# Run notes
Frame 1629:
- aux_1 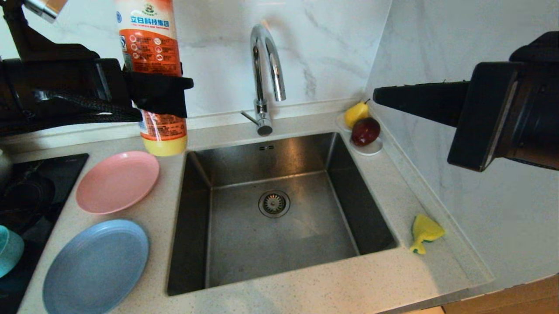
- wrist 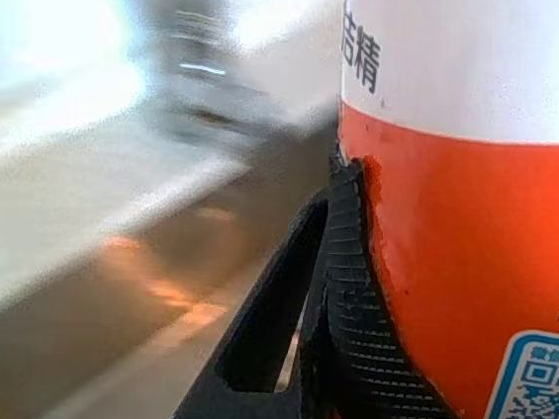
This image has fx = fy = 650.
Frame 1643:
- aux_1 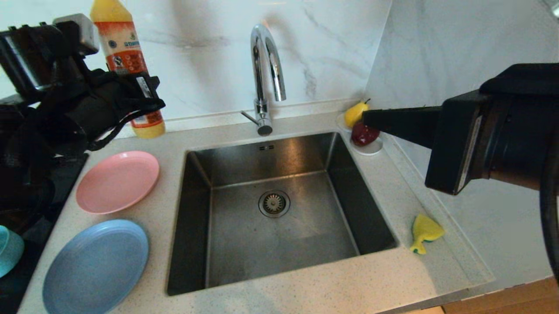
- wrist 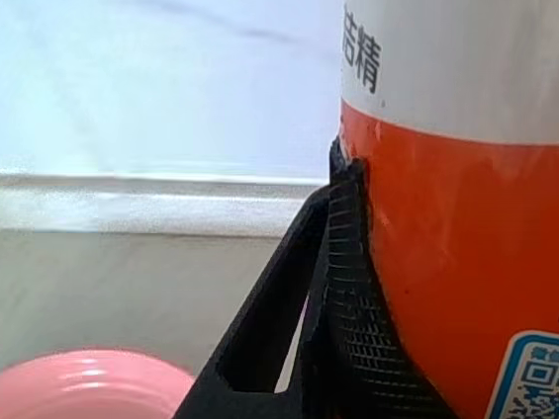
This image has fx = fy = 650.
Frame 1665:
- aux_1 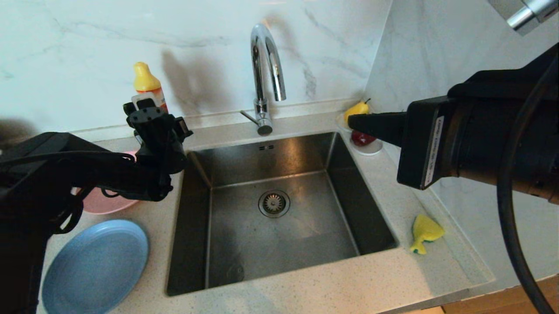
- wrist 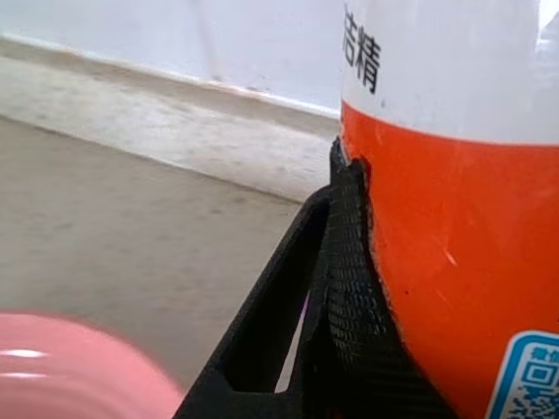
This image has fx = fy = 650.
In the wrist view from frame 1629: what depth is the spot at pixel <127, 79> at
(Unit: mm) 478 millimeters or so.
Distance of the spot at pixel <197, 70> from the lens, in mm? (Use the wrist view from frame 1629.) 455 millimeters, roughly.
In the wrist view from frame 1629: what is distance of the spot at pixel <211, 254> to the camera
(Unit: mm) It's about 604 millimeters away.
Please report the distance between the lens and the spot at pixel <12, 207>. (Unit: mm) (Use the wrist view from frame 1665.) Maybe 374 millimeters.
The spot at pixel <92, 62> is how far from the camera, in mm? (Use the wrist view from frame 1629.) Roughly 476 millimeters from the viewpoint.
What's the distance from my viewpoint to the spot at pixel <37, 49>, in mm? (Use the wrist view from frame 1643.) Approximately 358 millimeters.
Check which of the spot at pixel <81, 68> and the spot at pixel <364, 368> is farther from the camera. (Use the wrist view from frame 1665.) the spot at pixel <81, 68>
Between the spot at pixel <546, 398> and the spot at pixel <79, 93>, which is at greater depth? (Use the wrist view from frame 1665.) The spot at pixel <79, 93> is further away.
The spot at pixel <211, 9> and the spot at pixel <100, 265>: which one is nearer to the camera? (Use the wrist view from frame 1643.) That would be the spot at pixel <211, 9>.
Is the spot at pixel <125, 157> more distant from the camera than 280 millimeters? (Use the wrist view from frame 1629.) Yes.
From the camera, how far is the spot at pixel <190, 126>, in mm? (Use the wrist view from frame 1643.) It's 387 millimeters away.
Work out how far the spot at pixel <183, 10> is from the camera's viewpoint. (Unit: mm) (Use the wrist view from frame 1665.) About 293 millimeters from the camera.
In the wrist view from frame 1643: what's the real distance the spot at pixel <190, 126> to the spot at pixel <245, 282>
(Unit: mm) About 100 millimeters, straight-line.
